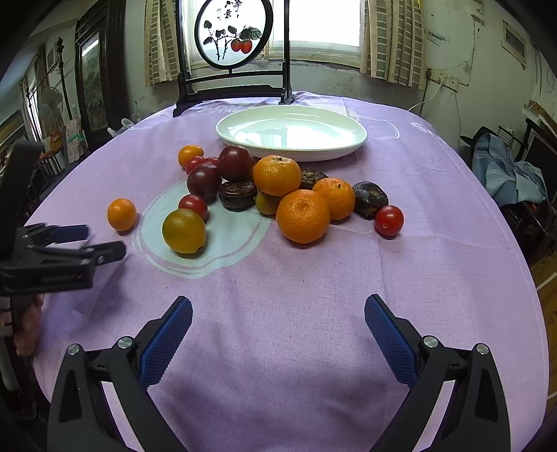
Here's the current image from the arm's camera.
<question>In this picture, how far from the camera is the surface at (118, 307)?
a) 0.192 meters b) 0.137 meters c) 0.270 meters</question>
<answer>b</answer>
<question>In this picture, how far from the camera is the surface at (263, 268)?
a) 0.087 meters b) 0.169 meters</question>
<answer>b</answer>
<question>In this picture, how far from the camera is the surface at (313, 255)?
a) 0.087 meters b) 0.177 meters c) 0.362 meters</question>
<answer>b</answer>
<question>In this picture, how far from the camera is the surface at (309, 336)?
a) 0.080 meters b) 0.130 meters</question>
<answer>b</answer>
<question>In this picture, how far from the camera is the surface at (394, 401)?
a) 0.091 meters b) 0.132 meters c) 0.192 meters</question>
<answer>a</answer>
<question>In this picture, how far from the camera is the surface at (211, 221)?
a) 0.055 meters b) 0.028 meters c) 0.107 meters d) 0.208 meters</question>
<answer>d</answer>
